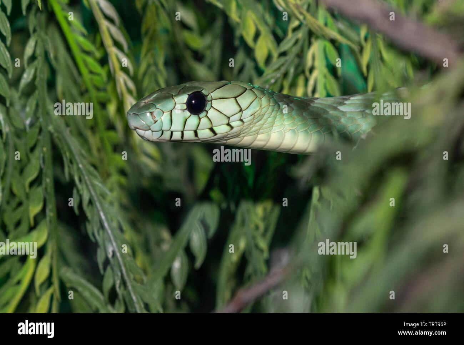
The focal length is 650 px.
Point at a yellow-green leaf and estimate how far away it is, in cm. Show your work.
Position in the image: (41, 272)
Edges: (35, 292), (48, 254)
Apparent size = sqrt((48 - 35)^2 + (292 - 254)^2) = 40 px
Physical size ≈ 1.4 cm
Distance = focal length * physical size / apparent size = 650 * 1.4 / 40 = 22.7 cm
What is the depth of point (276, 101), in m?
0.246
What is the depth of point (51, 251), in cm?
22.3
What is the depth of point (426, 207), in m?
0.141
